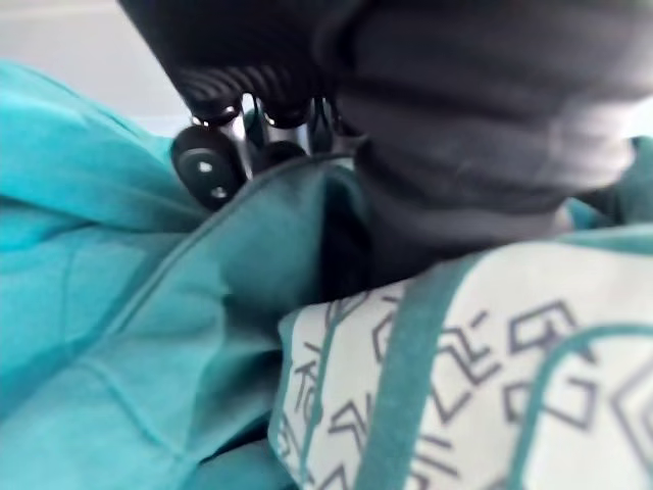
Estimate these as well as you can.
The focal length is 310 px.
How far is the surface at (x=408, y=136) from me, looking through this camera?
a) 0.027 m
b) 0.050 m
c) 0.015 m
b
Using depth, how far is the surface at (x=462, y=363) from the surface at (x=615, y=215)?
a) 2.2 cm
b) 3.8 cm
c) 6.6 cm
c
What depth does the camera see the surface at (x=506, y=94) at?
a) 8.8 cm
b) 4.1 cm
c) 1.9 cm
b
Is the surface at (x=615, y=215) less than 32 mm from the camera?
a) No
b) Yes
a
